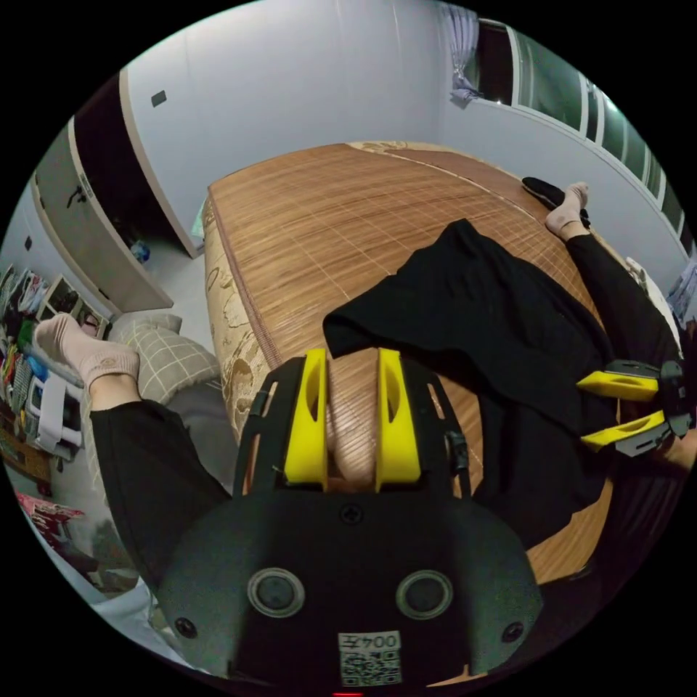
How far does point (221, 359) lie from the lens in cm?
28.2

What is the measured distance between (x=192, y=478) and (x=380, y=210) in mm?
605

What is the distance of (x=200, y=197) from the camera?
1163 millimetres

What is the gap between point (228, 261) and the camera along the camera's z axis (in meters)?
0.35

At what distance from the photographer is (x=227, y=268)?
1.126 ft

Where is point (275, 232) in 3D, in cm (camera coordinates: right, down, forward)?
(-16.3, -26.6, 38.5)

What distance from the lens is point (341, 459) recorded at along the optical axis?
18.6 cm

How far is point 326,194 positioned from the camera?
1.583 feet

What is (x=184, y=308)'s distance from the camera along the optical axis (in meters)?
1.23

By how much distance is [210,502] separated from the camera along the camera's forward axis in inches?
6.33

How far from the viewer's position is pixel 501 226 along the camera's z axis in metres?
0.40

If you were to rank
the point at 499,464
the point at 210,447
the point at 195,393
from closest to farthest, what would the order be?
the point at 499,464, the point at 195,393, the point at 210,447

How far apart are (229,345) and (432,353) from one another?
0.28 metres

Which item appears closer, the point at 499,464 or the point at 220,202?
the point at 499,464

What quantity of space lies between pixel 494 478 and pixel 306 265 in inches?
15.63

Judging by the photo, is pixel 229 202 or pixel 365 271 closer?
pixel 365 271

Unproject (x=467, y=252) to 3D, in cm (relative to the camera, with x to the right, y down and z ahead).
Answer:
(19.3, -16.7, 27.8)

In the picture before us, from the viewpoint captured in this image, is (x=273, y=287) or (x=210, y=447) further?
(x=210, y=447)

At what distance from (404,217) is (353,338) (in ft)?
1.18

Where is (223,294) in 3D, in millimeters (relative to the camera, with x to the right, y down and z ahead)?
(-226, -107, 315)

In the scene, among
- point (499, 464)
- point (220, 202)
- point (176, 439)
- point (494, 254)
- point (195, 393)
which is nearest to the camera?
point (499, 464)

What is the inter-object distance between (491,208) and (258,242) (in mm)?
691

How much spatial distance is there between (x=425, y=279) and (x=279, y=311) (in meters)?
0.21
